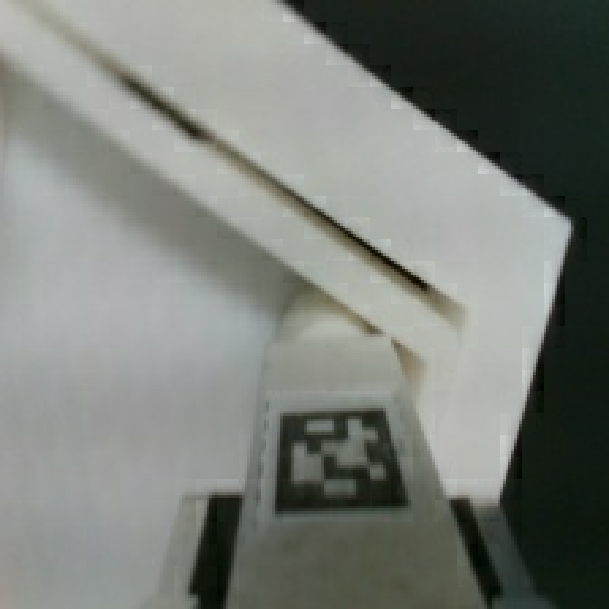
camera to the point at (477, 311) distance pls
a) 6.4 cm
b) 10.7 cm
b)
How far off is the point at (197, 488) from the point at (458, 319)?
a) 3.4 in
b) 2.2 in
a)
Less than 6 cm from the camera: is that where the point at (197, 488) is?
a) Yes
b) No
b)
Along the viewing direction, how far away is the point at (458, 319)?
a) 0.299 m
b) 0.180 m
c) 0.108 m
c)
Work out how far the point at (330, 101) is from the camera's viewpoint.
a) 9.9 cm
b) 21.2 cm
a)
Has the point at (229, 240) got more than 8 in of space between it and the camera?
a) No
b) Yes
a)
